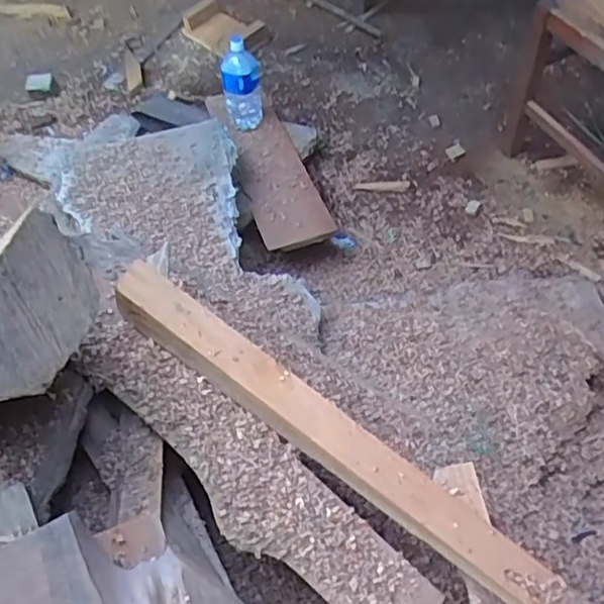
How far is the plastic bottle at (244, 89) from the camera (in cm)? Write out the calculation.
Endpoints: (235, 35), (248, 131)
True size: about 23.2 cm
Size in pixels = sqrt((248 - 235)^2 + (131 - 35)^2) = 97 px
Focal length: about 640 px
Distance from the camera = focal length * true size / size in pixels = 640 * 23.2 / 97 = 153.1 cm
